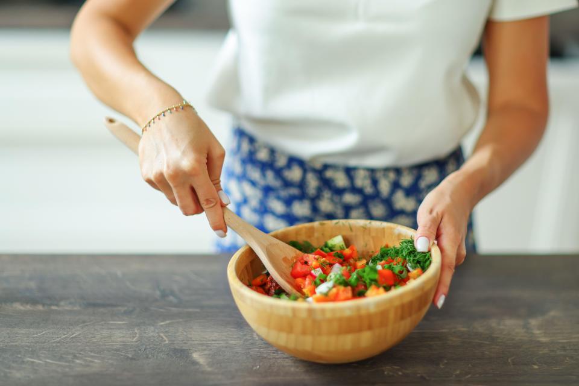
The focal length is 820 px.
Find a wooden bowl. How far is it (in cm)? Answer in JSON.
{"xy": [334, 318], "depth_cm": 82.4}
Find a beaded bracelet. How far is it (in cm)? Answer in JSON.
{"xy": [164, 112], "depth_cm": 98.1}
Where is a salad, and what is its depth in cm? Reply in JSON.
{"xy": [345, 271], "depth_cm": 91.5}
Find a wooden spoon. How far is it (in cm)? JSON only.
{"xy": [249, 233], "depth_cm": 97.3}
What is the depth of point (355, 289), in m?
0.892
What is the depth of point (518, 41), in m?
1.196
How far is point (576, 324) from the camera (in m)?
1.007
